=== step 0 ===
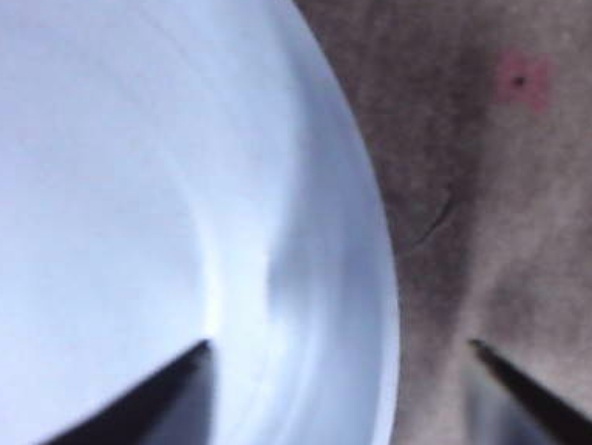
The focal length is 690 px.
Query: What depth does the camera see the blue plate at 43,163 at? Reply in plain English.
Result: Looks like 16.5 centimetres.
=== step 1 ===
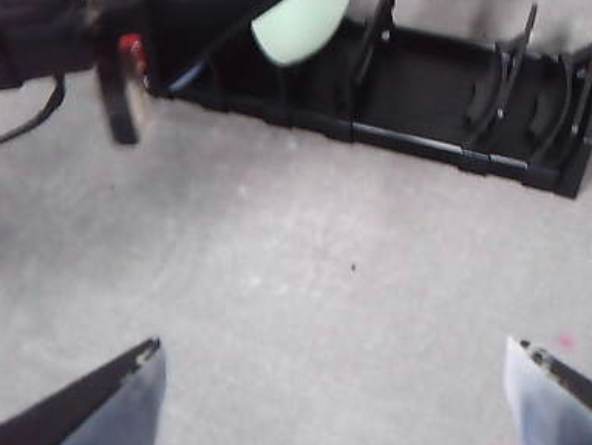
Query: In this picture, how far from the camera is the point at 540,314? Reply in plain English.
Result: It's roughly 47.9 centimetres from the lens.
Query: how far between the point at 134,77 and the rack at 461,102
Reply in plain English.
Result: About 28.1 centimetres, straight-line.
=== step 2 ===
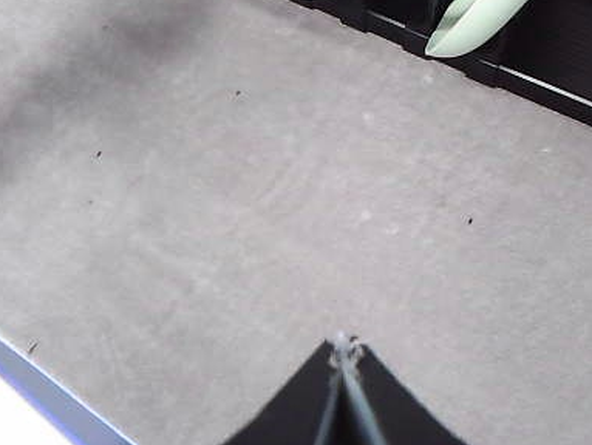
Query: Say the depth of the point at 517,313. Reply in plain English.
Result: Approximately 45.5 centimetres.
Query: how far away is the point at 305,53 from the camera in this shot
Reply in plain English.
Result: That's 56.7 centimetres.
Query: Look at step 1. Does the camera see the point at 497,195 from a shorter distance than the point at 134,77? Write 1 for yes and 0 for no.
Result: 0
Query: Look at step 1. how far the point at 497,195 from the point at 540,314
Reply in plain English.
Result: Around 9.9 centimetres, point to point.
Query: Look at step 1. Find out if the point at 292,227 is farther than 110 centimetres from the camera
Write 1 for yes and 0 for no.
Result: 0
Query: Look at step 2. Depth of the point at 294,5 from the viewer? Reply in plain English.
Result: I'd say 58.7 centimetres.
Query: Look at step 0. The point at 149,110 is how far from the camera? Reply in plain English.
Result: Approximately 15.4 centimetres.
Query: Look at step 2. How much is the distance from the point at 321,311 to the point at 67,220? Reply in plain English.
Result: They're about 21.9 centimetres apart.
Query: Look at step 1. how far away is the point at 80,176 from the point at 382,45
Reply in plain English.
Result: Around 27.6 centimetres.
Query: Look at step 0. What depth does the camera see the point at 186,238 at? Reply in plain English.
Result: Its depth is about 15.9 centimetres.
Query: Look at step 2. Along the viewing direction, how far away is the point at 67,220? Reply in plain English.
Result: Estimated at 56.0 centimetres.
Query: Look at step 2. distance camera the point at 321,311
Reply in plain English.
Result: Its depth is about 48.7 centimetres.
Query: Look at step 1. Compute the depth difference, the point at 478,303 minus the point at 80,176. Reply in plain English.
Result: Close to -11.0 centimetres.
